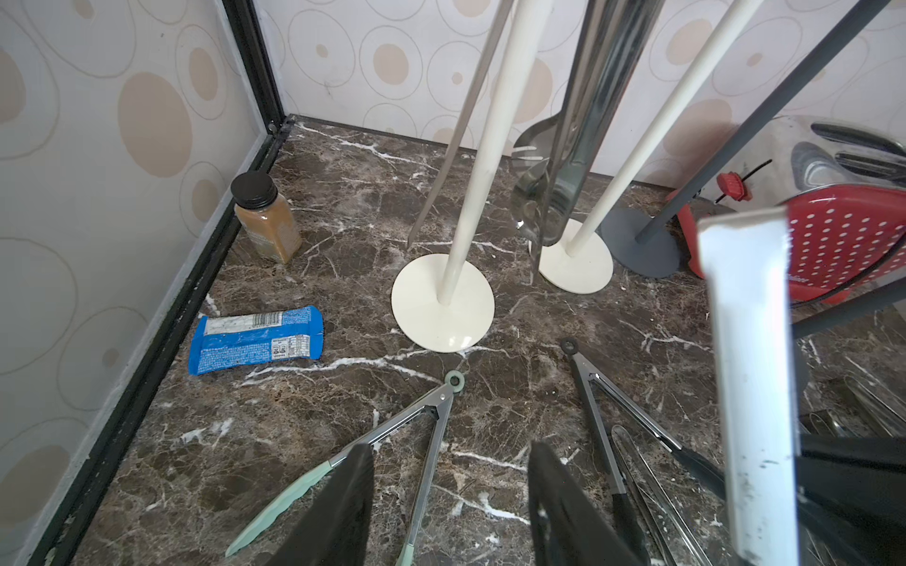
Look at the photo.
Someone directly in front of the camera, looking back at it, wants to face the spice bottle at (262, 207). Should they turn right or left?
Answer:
right
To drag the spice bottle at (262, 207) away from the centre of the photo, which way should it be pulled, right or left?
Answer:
left
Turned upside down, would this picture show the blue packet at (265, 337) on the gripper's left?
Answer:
no
